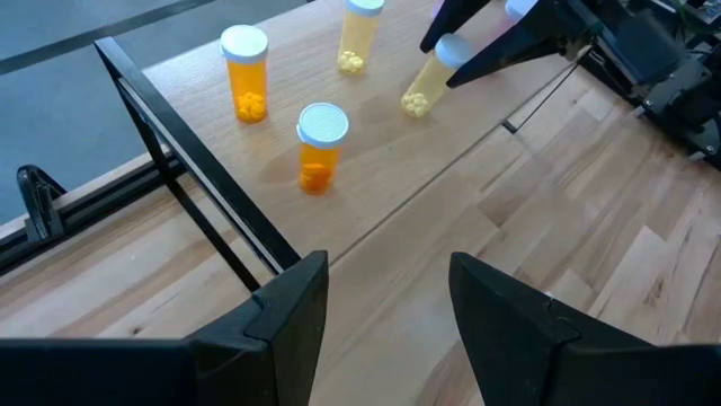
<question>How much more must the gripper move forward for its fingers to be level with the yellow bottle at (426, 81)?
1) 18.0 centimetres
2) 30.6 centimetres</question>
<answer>1</answer>
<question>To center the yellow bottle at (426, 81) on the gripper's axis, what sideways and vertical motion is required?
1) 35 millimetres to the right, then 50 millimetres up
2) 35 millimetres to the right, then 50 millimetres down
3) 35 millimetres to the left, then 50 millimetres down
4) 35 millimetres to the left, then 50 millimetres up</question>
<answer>1</answer>
